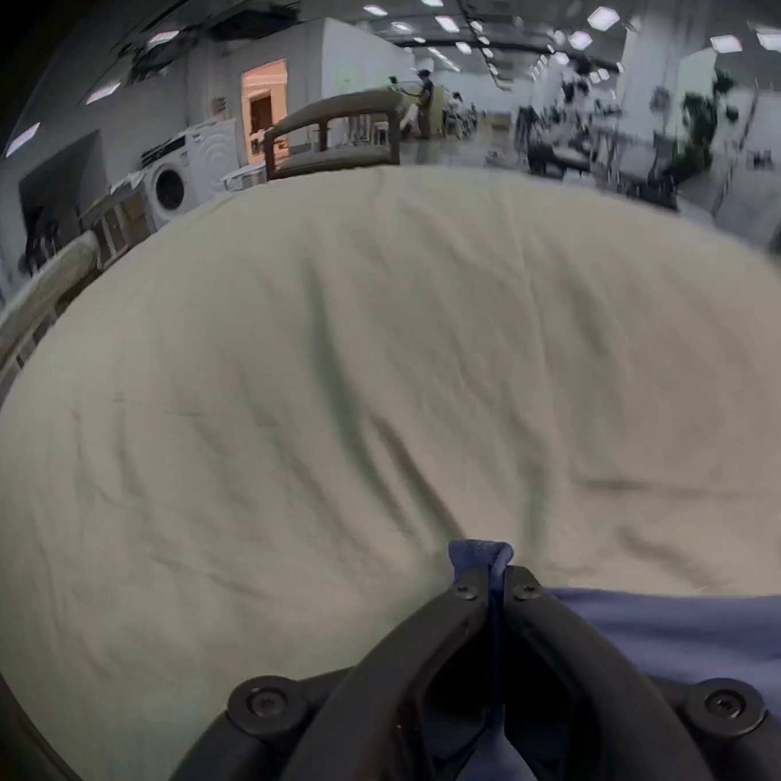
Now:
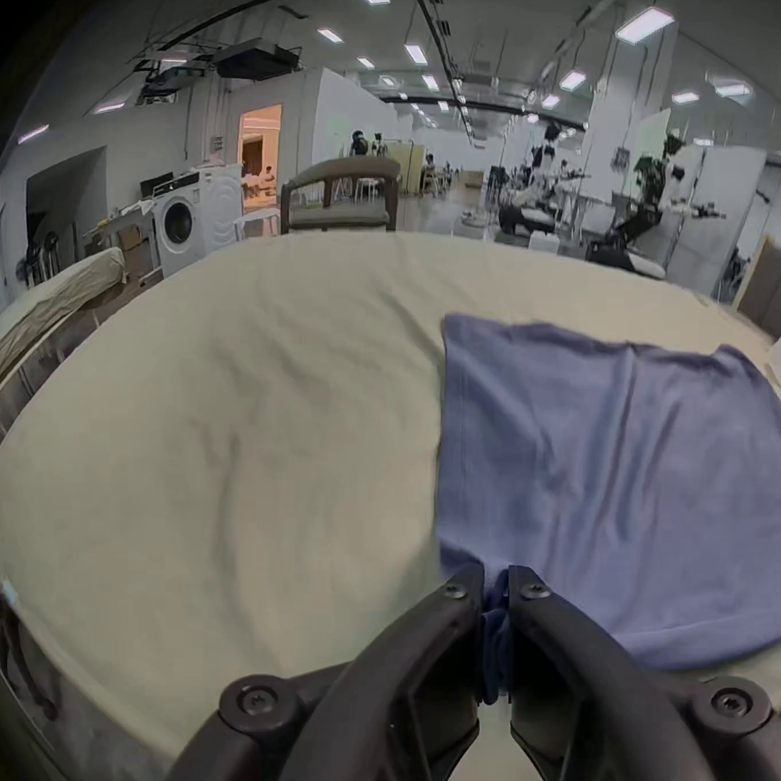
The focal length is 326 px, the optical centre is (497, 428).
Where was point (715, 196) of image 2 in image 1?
[772, 145]
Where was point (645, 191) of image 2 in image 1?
[693, 131]
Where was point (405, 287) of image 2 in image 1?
[353, 243]
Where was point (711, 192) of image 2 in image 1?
[767, 140]
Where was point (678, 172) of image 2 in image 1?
[731, 114]
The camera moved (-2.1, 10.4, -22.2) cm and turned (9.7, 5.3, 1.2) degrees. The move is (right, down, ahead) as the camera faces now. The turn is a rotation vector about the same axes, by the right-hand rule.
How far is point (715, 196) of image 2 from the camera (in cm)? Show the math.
In image 1: (772, 145)
Lens distortion: too large to triangulate
Depth by eye ≈ 214.8 cm
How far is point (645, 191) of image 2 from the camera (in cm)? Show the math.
In image 1: (693, 131)
Lens distortion: too large to triangulate
Depth by eye ≈ 209.7 cm
